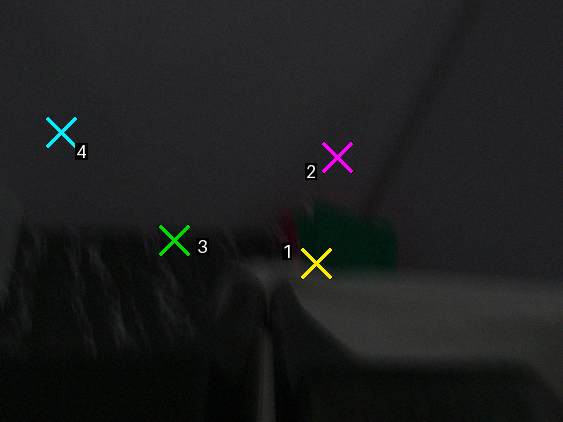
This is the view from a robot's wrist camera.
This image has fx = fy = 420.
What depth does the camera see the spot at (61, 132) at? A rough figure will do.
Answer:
The camera is 0.80 m from the spot at (61, 132).
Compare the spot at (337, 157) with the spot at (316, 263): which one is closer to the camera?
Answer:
The closer one is the spot at (316, 263).
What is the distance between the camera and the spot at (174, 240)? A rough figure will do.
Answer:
Somewhere near 1.03 m.
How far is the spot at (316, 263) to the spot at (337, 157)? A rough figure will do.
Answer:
Around 0.35 m.
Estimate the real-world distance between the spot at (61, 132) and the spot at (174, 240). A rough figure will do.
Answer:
Approximately 0.36 m.
